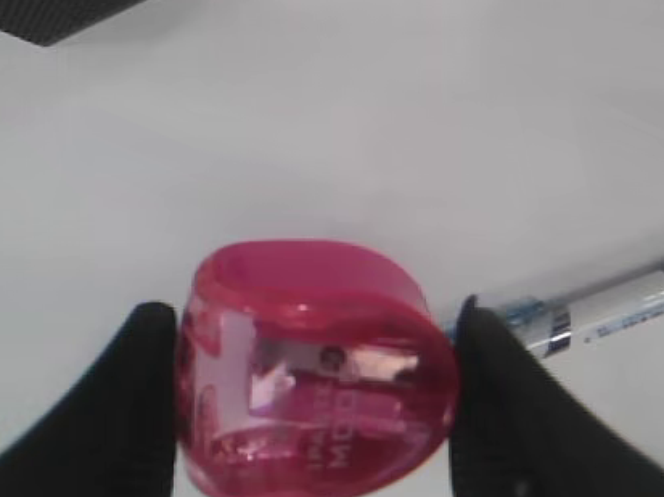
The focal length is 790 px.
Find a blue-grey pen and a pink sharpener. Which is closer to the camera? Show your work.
Blue-grey pen: at (560, 327), depth ~ 21.6 cm
Pink sharpener: at (317, 369), depth ~ 10.7 cm
Comparison: 10.7 < 21.6
Answer: pink sharpener
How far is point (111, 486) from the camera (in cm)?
7.5
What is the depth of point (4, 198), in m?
0.217
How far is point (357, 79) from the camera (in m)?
0.219
